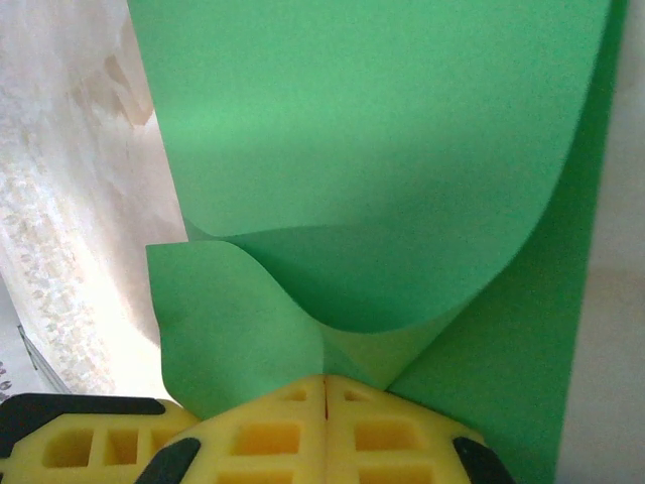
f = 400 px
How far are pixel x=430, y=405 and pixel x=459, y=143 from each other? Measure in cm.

5

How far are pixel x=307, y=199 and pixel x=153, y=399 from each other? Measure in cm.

8

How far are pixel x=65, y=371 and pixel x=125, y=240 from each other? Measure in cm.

33

